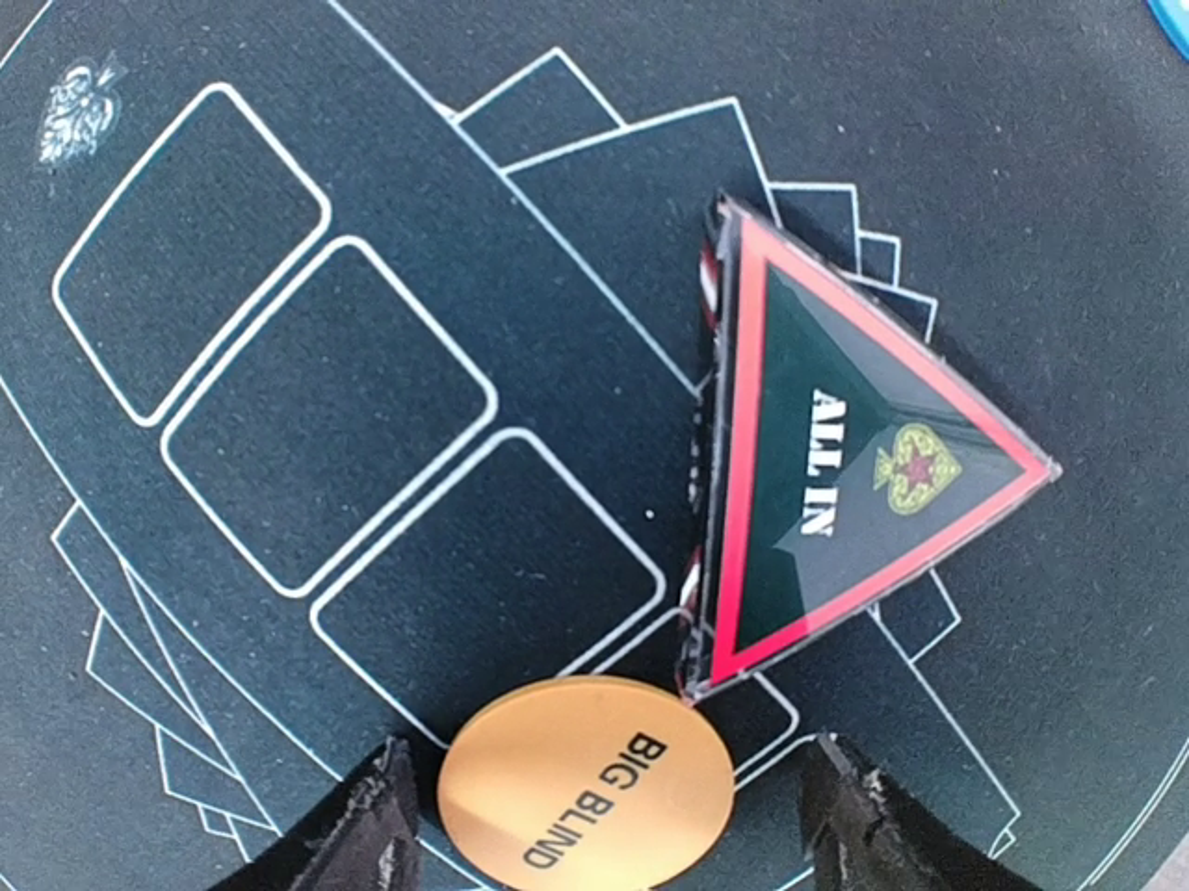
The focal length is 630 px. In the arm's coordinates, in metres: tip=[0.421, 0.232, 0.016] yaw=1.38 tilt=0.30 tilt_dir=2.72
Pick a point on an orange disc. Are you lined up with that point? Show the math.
Orange disc: pixel (584, 784)
Spot straight below the gripper: (614, 778)
Error right in the image: about -0.005 m
Error up in the image: about 0.004 m
Image right, in the arm's axes = (cos(yaw), sin(yaw)) = (cos(1.38), sin(1.38)) = (0.190, 0.982)
Image up, in the arm's axes = (-sin(yaw), cos(yaw)) = (-0.982, 0.190)
Move = error right * image right + error up * image up = -0.005 * (0.190, 0.982) + 0.004 * (-0.982, 0.190) = (-0.005, -0.004) m
Goal = tip + move = (0.421, 0.232) + (-0.005, -0.004) = (0.416, 0.228) m
Distance to move = sqrt((-0.005)^2 + (-0.004)^2) = 0.006 m
Lined up (within 0.02 m)? 0.006 < 0.02, so yes
